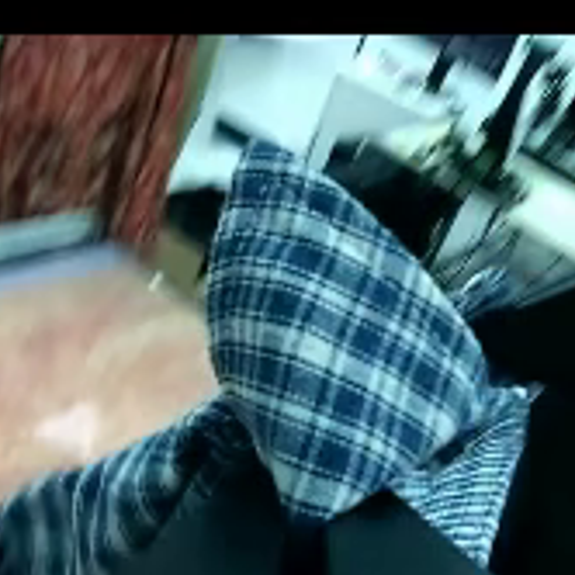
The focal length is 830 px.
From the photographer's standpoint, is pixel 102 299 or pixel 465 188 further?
pixel 465 188

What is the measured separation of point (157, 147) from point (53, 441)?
0.768 metres

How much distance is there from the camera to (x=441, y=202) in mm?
2563

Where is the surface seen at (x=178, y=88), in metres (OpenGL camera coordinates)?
(-0.203, 0.371, -1.576)

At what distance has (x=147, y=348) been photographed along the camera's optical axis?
3.997 ft

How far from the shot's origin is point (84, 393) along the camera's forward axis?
1090 mm

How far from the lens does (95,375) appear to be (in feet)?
3.690

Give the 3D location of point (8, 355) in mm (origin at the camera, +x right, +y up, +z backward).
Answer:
(-371, -90, -1103)

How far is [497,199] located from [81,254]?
4.928ft

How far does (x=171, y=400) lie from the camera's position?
113.9 cm

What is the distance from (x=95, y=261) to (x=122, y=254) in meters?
0.065

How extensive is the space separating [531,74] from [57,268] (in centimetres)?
188.5

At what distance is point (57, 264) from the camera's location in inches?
52.38

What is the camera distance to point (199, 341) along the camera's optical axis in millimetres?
1279

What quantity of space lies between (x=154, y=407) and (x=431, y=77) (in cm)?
202.4

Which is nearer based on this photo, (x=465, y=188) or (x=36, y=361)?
(x=36, y=361)

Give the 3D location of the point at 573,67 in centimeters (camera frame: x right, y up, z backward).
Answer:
(91.3, 70.2, -271.1)

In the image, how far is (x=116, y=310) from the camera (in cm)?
127.3

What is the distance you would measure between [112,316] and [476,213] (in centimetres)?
155.7

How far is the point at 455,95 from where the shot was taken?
2.820 metres
